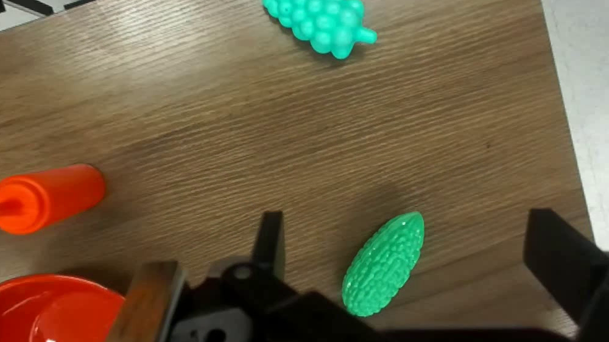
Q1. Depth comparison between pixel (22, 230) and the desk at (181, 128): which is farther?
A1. desk at (181, 128)

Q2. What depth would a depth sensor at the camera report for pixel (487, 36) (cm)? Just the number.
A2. 34.5

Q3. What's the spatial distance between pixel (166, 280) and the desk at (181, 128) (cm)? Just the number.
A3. 25.6

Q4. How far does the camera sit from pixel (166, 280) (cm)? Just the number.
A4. 10.8

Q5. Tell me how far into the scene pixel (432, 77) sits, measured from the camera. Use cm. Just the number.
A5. 34.8

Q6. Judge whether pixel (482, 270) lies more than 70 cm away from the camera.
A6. Nope.

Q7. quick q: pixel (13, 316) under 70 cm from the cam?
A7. Yep.

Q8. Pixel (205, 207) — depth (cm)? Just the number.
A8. 35.8

